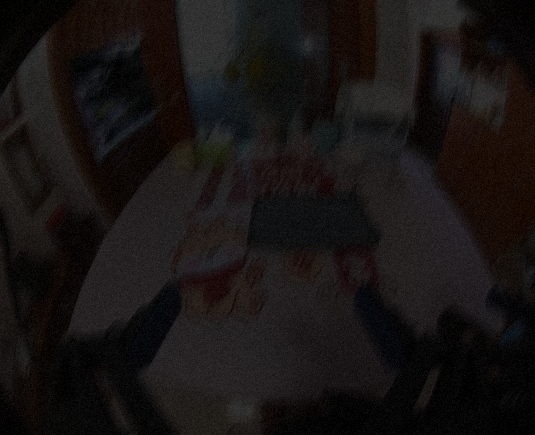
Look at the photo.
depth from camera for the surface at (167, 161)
800 millimetres.
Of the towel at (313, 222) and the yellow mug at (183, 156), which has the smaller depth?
The towel.
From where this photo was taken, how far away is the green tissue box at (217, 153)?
682 millimetres.
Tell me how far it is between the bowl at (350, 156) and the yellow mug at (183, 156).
582 millimetres.
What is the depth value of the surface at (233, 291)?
379 millimetres.
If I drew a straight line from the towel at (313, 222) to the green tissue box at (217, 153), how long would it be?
424 millimetres.
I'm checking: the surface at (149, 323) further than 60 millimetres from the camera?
Yes.
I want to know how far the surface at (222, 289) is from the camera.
382 millimetres.
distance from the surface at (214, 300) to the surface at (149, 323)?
315 millimetres.
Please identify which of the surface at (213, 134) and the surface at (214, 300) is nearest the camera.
The surface at (214, 300).
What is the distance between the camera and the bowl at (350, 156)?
644 millimetres.
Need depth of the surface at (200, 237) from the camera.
480 millimetres.
